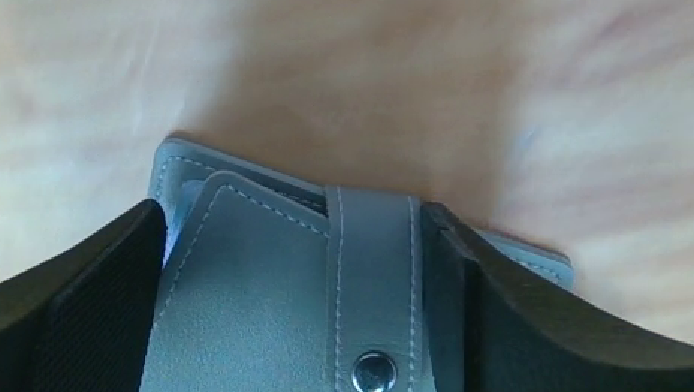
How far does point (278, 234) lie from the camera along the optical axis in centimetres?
14.3

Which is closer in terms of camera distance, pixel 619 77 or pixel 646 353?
pixel 646 353

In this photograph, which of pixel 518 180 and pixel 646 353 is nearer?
pixel 646 353

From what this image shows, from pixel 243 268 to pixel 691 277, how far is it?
105mm

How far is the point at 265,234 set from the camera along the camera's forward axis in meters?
0.143

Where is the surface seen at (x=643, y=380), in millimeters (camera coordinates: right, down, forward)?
(22, 13, 50)

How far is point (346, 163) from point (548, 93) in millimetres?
47

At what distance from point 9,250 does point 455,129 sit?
0.124 m

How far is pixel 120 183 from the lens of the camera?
0.524 ft

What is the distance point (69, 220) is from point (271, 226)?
0.201 ft

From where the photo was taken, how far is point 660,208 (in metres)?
0.149

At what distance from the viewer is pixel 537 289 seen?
0.313 feet

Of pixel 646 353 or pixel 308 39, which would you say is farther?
pixel 308 39

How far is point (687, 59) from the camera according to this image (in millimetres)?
132

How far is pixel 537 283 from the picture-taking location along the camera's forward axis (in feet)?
0.324

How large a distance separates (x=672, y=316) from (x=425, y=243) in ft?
0.228

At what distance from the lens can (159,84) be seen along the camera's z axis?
0.478ft

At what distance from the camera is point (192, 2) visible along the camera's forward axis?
13.6 cm

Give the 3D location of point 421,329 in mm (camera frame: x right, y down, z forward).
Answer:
(16, 28, 142)

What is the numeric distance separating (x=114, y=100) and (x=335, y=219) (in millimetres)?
60

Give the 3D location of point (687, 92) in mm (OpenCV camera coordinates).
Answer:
(71, -22, 136)
